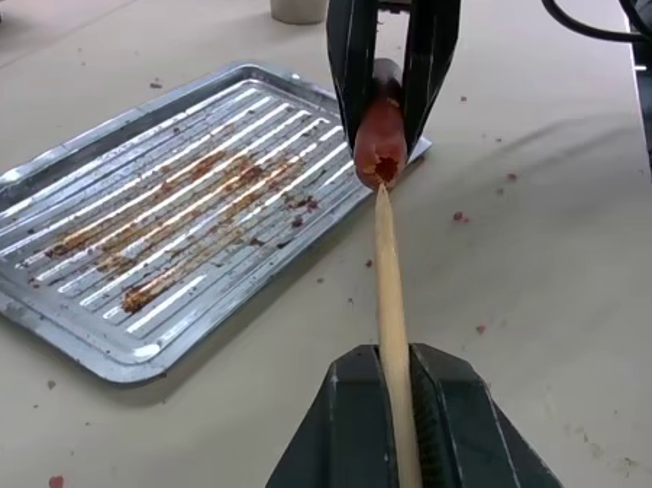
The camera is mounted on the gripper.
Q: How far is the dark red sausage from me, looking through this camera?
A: 169 mm
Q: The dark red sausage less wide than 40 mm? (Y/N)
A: Y
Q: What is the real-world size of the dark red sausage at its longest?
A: 25 mm
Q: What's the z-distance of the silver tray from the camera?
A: 249 mm
